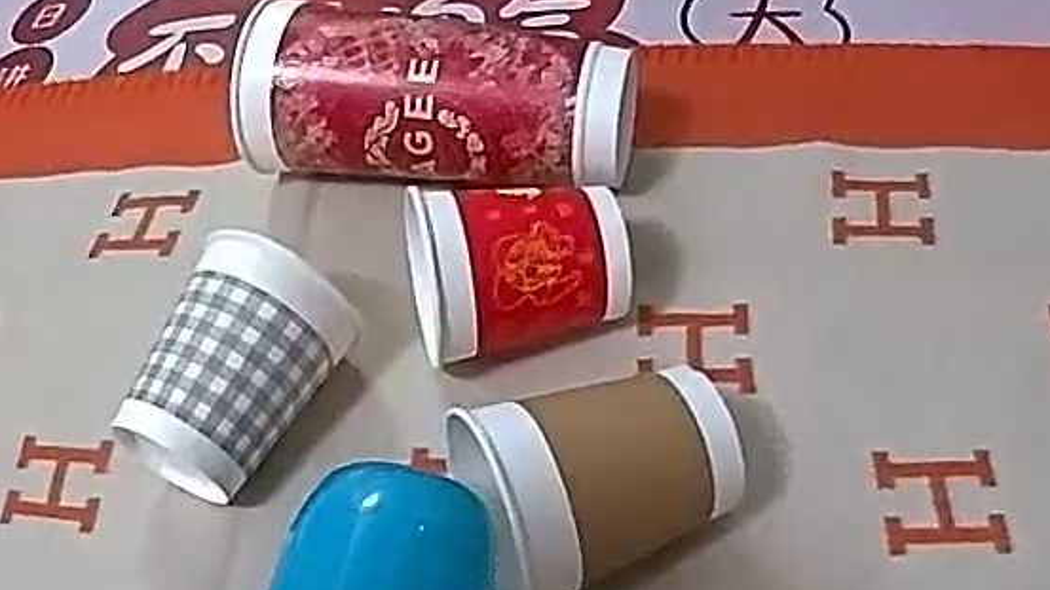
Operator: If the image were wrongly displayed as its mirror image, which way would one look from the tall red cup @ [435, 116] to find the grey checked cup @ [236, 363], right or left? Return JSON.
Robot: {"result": "right"}
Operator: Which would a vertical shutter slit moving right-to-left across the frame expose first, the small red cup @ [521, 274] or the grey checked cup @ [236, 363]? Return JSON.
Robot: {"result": "the small red cup"}
